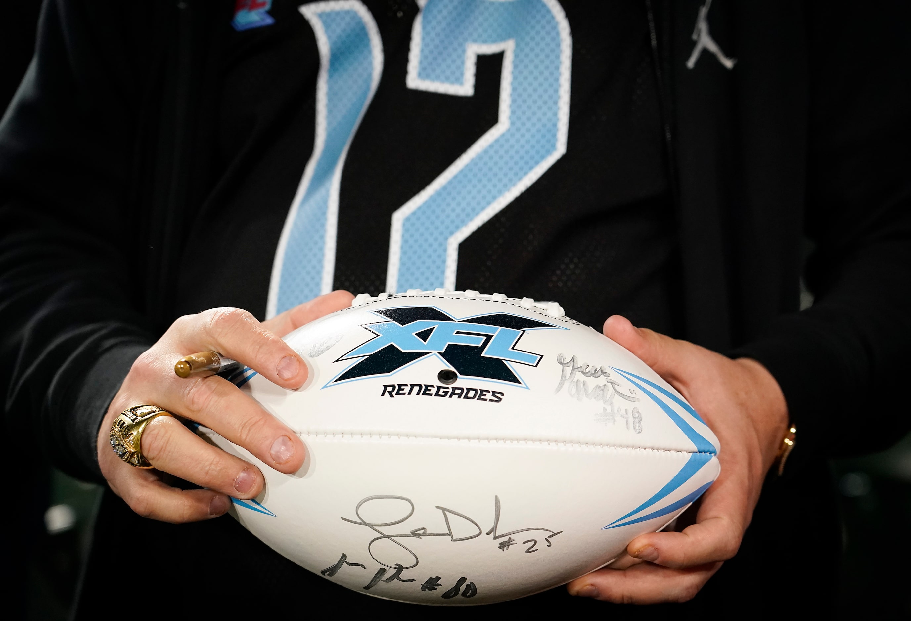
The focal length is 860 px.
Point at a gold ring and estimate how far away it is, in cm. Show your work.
Pixel: (133, 433)
Edges: (123, 460), (143, 405)
Size in pixels = sqrt((143 - 123)^2 + (460 - 405)^2) = 59 px
Real size ≈ 3.1 cm
Depth = focal length * real size / size in pixels = 860 * 3.1 / 59 = 45.2 cm
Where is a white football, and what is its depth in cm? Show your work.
Pixel: (470, 450)
Edges: (215, 442), (718, 446)
Size in pixels = sqrt((718 - 215)^2 + (446 - 442)^2) = 503 px
Real size ≈ 27.0 cm
Depth = focal length * real size / size in pixels = 860 * 27.0 / 503 = 46.2 cm
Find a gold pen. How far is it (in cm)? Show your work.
Pixel: (204, 364)
Edges: (174, 367), (239, 362)
Size in pixels = sqrt((239 - 174)^2 + (367 - 362)^2) = 65 px
Real size ≈ 3.3 cm
Depth = focal length * real size / size in pixels = 860 * 3.3 / 65 = 43.7 cm
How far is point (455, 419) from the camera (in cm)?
44.5
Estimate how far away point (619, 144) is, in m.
0.626
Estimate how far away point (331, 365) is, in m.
0.468
